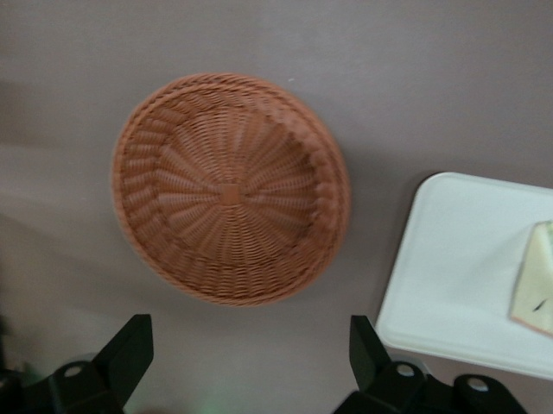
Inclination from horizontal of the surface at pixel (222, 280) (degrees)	56 deg
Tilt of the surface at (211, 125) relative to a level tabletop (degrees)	4 deg
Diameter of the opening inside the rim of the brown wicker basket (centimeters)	27 centimetres
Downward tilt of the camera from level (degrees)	70 deg
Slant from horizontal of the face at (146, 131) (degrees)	60 deg
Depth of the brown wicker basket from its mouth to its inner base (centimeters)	5 centimetres
